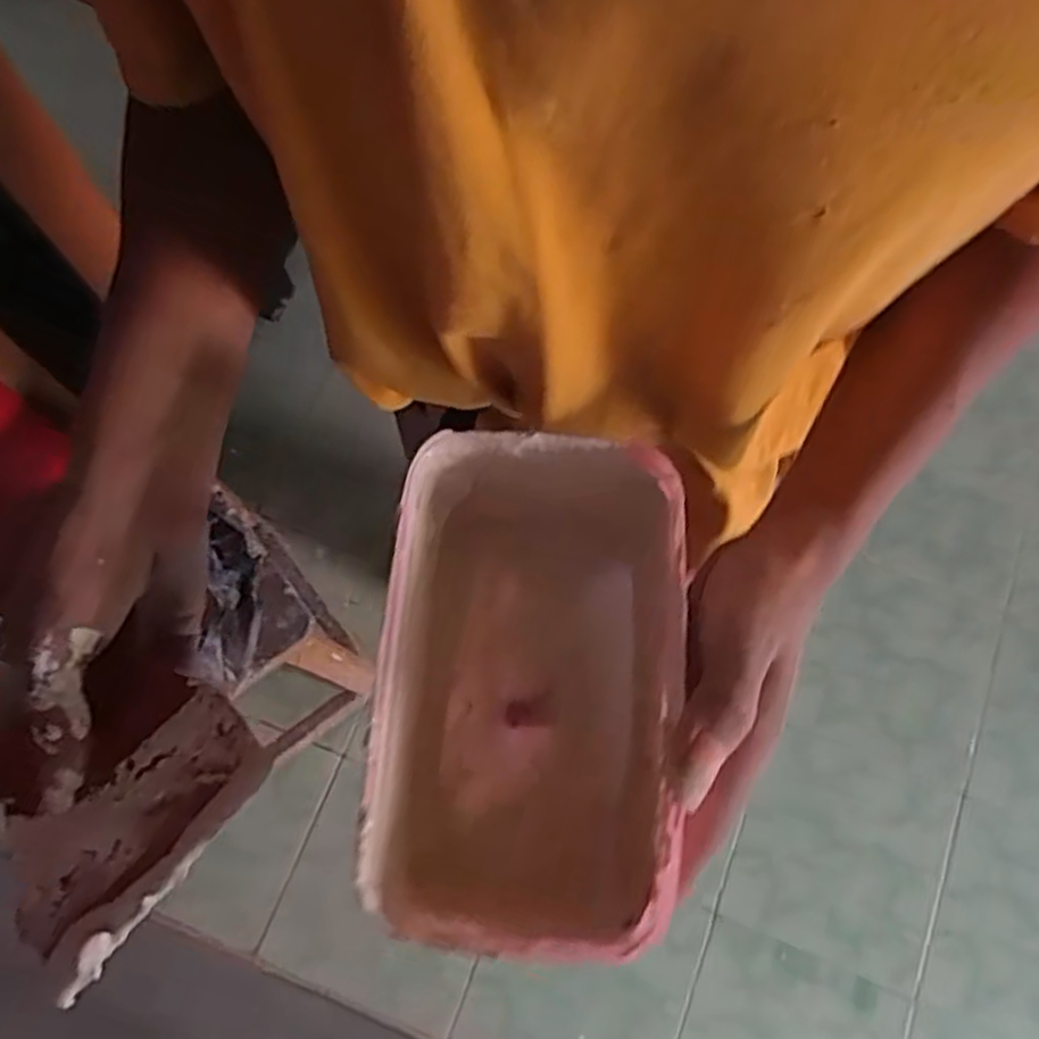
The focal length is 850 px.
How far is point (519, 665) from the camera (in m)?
0.304
